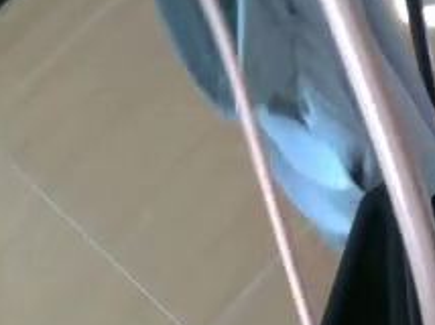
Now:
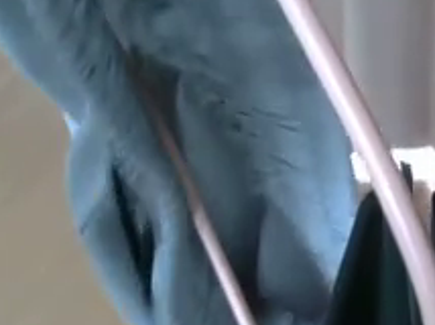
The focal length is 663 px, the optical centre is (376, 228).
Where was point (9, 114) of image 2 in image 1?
[147, 9]
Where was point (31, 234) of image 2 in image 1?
[168, 120]
